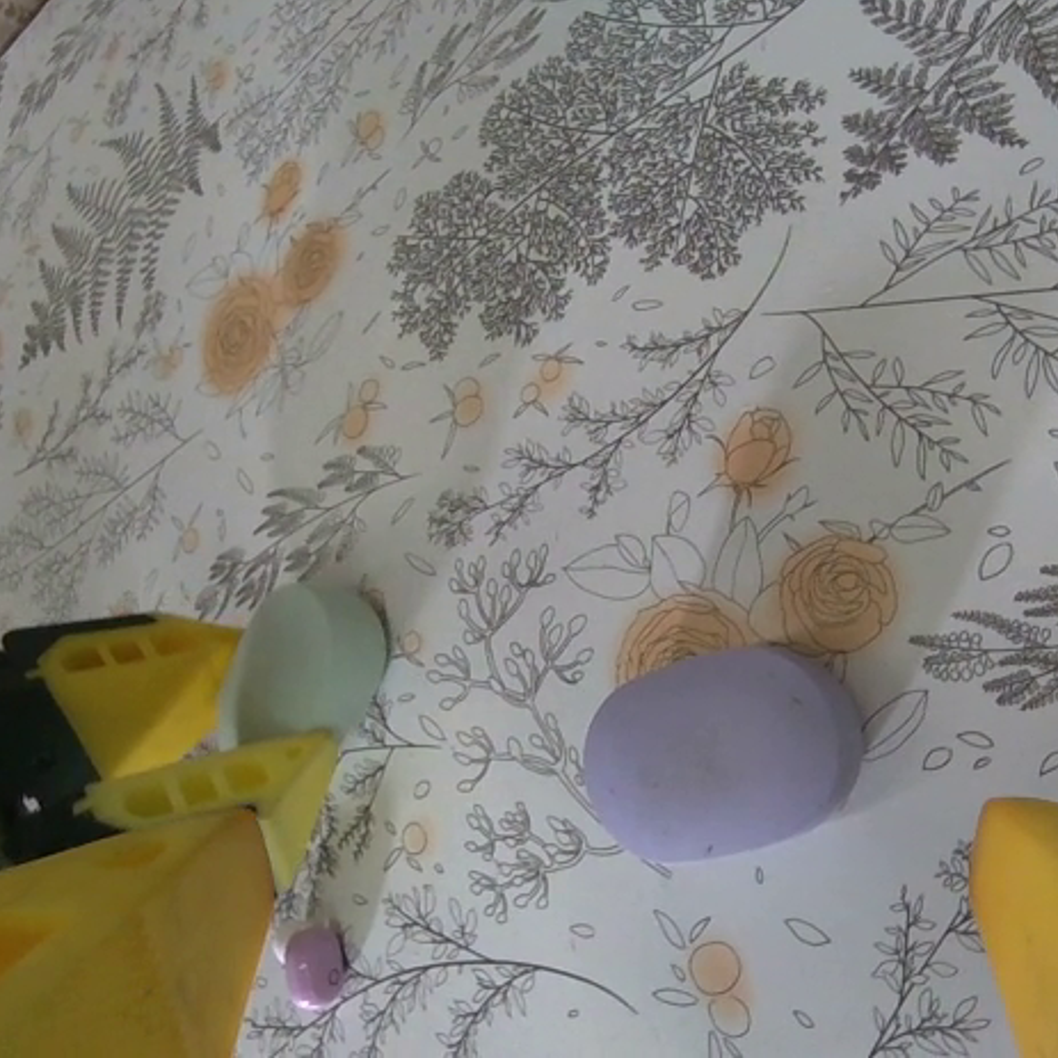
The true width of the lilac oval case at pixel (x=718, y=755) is 38 millimeters.
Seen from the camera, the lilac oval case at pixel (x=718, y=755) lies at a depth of 179 millimeters.
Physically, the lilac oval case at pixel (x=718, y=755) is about 60 millimeters in length.
